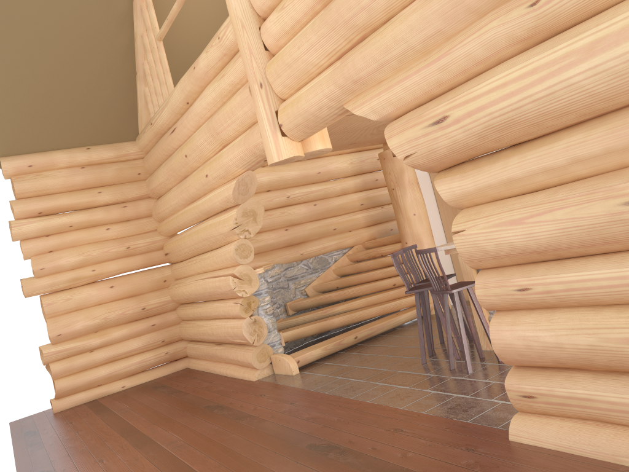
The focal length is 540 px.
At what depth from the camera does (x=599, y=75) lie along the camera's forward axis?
280 cm

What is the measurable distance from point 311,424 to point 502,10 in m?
3.85

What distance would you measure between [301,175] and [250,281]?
109 inches

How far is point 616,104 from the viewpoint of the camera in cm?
290

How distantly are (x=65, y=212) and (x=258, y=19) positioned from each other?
18.7 ft

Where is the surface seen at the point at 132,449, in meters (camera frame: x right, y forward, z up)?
(-1.95, 5.85, -2.29)

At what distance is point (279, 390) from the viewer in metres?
6.76

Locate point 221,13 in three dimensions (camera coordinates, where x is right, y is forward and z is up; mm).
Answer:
(-1707, 9990, 4072)

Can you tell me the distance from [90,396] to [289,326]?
371 cm

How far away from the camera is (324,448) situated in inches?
176

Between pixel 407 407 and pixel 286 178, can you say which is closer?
pixel 407 407

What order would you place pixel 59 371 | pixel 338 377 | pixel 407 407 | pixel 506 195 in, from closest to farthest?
1. pixel 506 195
2. pixel 407 407
3. pixel 338 377
4. pixel 59 371

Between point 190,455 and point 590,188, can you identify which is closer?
point 590,188

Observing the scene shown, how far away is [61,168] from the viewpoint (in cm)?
963

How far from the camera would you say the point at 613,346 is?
304 centimetres

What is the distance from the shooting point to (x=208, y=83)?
735 centimetres

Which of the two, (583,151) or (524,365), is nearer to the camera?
(583,151)

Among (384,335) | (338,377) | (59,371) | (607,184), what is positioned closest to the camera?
(607,184)

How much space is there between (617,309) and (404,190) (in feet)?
20.7

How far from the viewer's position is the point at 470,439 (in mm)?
3939

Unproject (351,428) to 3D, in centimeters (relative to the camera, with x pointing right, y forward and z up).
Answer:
(32, 481, -169)

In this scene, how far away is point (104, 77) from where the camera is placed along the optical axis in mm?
9434

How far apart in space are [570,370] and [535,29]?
212 cm
